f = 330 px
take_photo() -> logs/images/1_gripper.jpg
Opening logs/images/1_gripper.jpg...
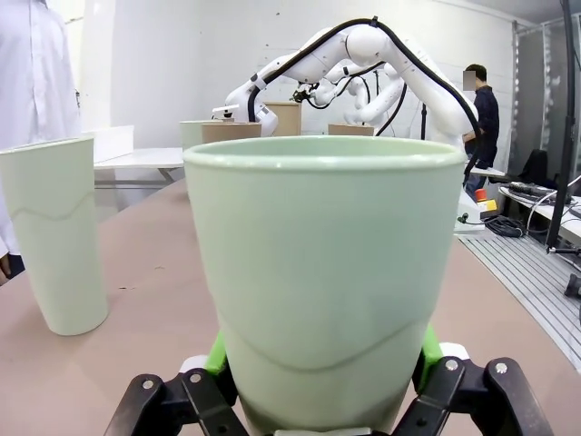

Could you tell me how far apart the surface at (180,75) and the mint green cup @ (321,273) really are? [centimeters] Around 314.9 cm.
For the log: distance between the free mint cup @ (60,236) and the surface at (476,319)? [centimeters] Around 36.5 cm.
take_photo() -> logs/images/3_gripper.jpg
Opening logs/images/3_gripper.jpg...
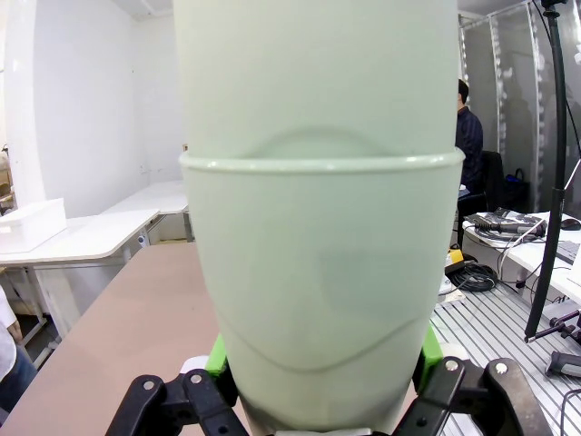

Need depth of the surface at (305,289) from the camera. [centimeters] Around 6.9 cm.
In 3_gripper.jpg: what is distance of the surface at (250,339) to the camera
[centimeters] Around 8.0 cm.
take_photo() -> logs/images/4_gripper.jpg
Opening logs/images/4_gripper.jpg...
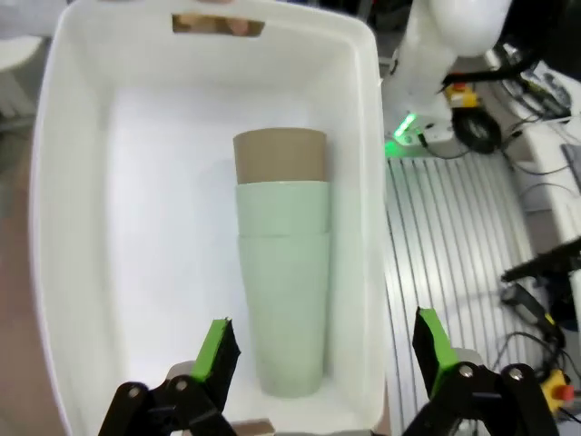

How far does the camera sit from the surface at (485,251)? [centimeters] Around 63.7 cm.
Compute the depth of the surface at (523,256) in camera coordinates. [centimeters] Around 63.9 cm.
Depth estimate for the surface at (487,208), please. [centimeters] Around 68.0 cm.
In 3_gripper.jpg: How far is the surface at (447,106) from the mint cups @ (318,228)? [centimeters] Around 3.7 cm.
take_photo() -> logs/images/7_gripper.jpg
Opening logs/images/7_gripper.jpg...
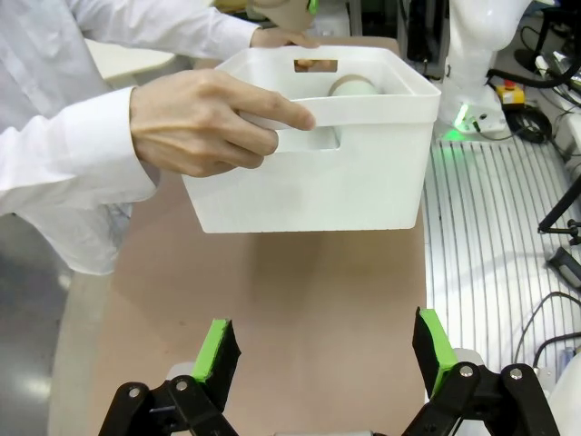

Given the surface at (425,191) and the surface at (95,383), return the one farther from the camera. The surface at (425,191).
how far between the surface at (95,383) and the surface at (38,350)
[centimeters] Around 160.5 cm.
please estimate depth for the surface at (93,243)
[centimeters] Around 62.9 cm.
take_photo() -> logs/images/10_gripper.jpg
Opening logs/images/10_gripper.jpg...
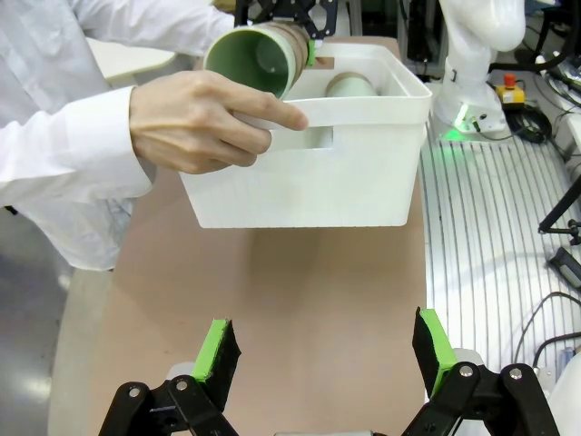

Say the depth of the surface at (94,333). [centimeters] Around 149.3 cm.
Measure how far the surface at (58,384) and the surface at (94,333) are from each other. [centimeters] Around 42.8 cm.
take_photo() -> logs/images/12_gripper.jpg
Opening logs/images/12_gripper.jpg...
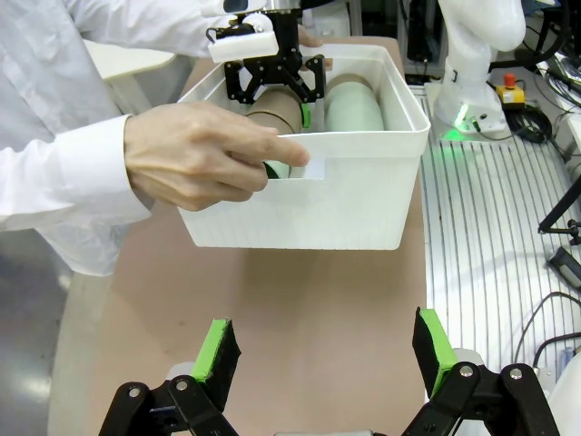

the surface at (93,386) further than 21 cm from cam Yes.
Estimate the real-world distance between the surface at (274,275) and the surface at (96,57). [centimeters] Around 129.3 cm.
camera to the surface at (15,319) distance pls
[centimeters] Around 153.6 cm.
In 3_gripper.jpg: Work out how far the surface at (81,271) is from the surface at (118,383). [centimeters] Around 177.7 cm.
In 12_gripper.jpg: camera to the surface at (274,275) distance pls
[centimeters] Around 55.6 cm.
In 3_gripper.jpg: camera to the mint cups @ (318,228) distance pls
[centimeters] Around 6.3 cm.
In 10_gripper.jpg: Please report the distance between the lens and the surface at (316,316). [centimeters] Around 51.0 cm.
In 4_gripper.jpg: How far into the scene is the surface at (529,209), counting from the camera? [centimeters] Around 67.4 cm.
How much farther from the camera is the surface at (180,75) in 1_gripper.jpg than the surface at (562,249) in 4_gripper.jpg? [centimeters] 233.8 cm.
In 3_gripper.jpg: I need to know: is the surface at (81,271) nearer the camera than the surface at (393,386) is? No.
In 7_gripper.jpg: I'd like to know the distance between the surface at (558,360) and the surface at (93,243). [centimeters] Around 103.5 cm.
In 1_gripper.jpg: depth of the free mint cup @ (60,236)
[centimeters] Around 20.4 cm.
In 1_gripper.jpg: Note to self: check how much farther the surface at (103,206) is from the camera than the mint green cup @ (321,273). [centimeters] Around 188.4 cm.
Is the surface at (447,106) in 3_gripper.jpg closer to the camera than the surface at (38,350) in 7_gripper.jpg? Yes.
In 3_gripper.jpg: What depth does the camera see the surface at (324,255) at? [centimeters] Around 6.5 cm.
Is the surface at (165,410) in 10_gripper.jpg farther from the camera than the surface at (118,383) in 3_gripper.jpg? No.
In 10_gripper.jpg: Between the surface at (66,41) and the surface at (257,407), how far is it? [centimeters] Around 68.9 cm.
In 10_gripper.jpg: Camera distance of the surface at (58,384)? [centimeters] Around 137.2 cm.
